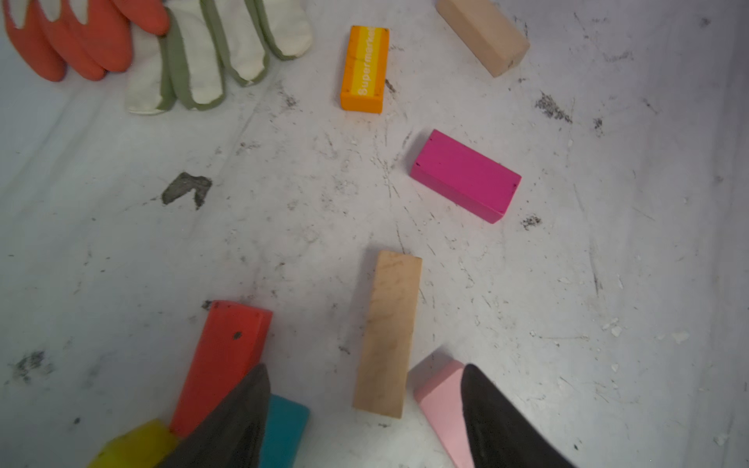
Splitting the image with a vertical line between the teal block seen at (283,430) and the pink bar seen at (440,401), is the pink bar seen at (440,401) in the right or left part?
Right

Looking from the bottom of the picture upward, is the teal block seen at (283,430) seen later than the tan bar seen at (389,331)?
No

To carry the red bar seen at (223,364) over to the pink bar seen at (440,401), should the arm head toward the right side of the frame?
Yes

If something were placed exactly halfway between the yellow block seen at (138,445) and the teal block seen at (283,430), would it appear to the right of the yellow block seen at (138,445)?
Yes

If you trim the photo inward from its right edge, which gets cut off first, the tan bar seen at (389,331) or the red bar seen at (223,364)?
The tan bar

Moving from the yellow block seen at (138,445) to the tan bar seen at (389,331), does the horizontal pixel coordinate increase?
Yes

